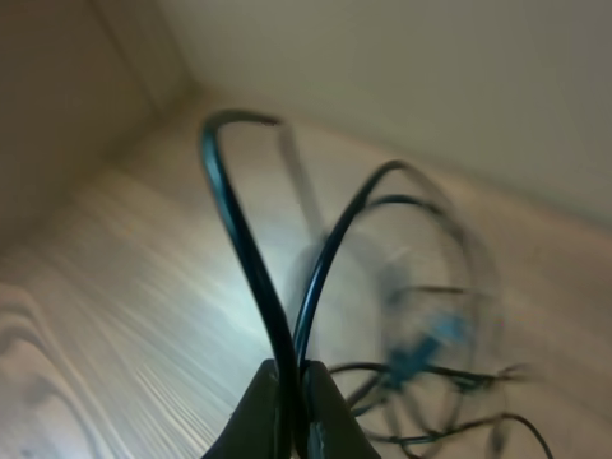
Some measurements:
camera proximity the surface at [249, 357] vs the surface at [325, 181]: the surface at [249, 357]
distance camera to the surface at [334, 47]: 0.62 meters
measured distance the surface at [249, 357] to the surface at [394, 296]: 0.21 meters
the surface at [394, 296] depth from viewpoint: 0.55 meters
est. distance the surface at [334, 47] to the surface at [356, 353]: 0.44 meters
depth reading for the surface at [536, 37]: 0.43 meters
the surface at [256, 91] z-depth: 0.84 meters
